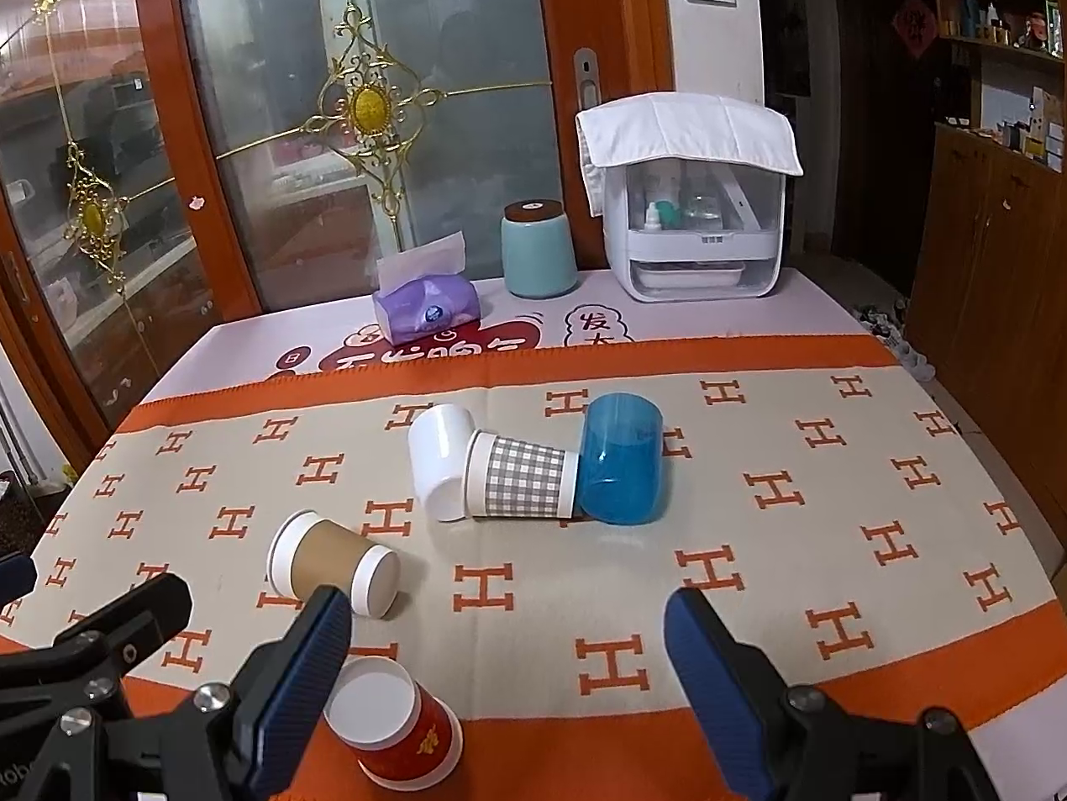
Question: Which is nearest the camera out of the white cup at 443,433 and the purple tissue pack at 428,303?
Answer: The white cup.

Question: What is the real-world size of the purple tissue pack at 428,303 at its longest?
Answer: 14.2 cm.

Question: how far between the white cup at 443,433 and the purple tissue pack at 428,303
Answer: 31.5 cm.

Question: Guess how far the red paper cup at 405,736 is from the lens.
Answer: 23.4 cm.

